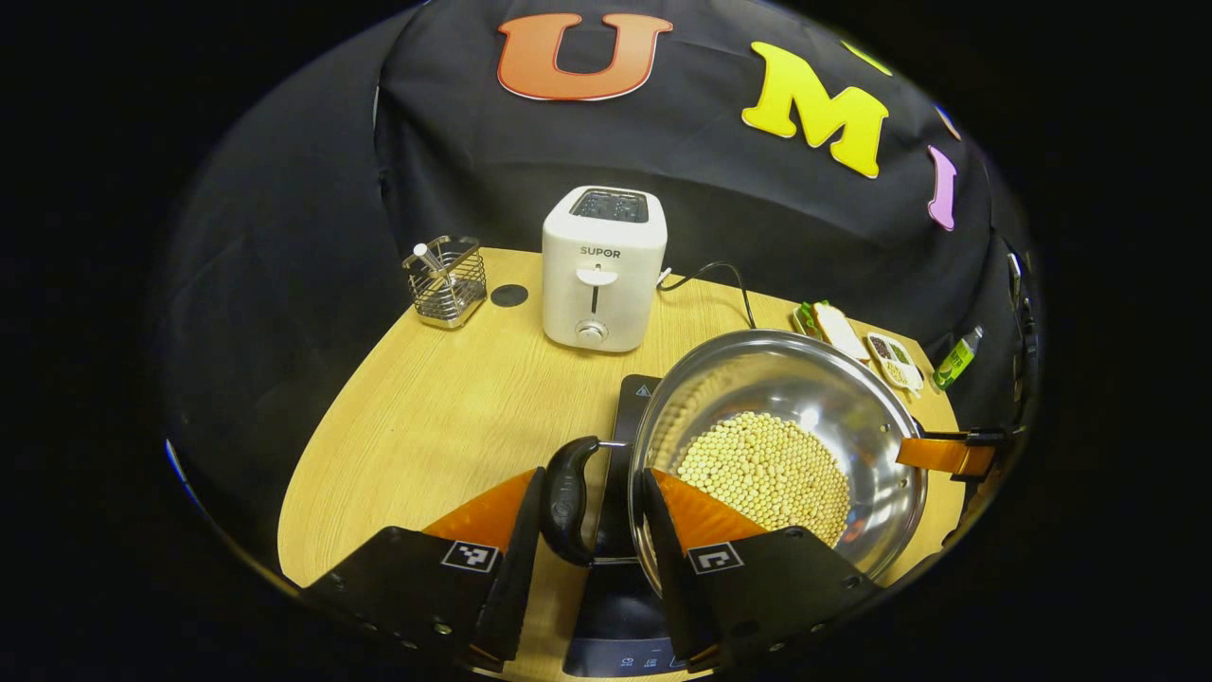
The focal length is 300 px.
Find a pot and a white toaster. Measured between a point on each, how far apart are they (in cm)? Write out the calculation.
Pot: pixel (759, 370), depth ≈ 22.4 cm
White toaster: pixel (603, 225), depth ≈ 25.1 cm
Difference across the image ≈ 19.3 cm
Depth difference = 25.1 - 22.4 = 2.7 cm
Total distance = sqrt(difference across the image^2 + depth difference^2) = sqrt(19.3^2 + 2.7^2) = 19.5 cm
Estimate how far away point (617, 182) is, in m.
0.440
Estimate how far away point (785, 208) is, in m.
0.436
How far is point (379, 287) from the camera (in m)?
0.481
